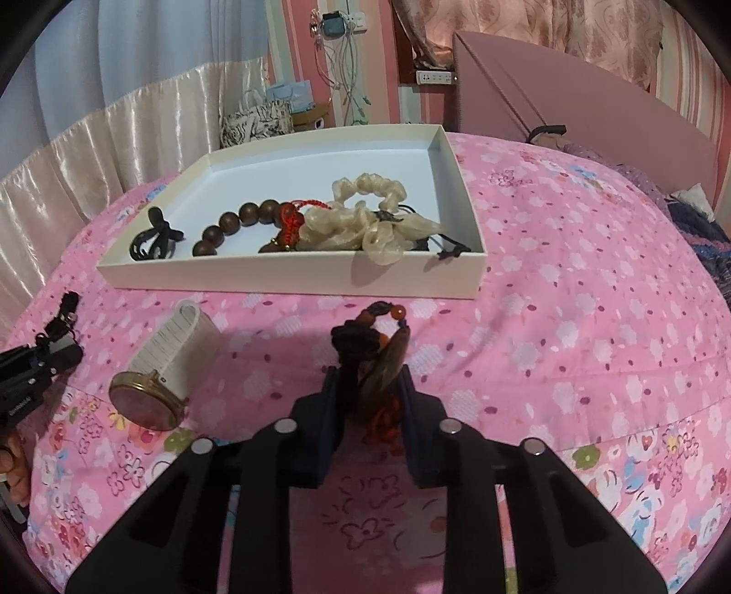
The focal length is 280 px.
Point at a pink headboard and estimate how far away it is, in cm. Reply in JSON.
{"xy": [514, 87], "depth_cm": 73.9}
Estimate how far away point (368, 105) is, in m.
0.989
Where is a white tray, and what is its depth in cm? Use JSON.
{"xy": [300, 166], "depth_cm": 30.1}
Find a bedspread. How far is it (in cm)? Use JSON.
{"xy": [590, 343], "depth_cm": 11.9}
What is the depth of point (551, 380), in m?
0.112
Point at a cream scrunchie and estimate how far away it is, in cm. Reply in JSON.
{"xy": [336, 227], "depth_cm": 13.8}
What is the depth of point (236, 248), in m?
0.207
